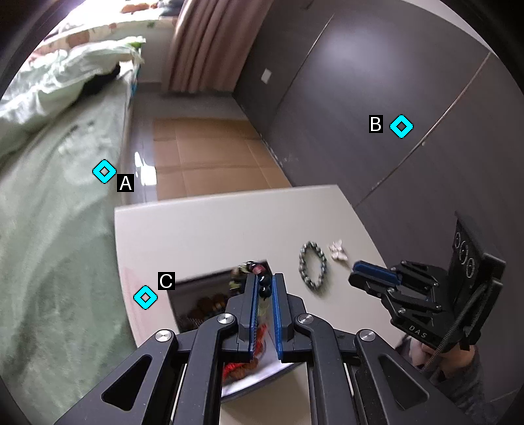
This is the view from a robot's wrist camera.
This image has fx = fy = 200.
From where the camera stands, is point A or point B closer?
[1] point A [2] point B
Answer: [1]
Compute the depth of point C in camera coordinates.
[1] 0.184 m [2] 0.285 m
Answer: [1]
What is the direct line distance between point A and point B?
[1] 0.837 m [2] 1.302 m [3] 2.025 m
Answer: [1]
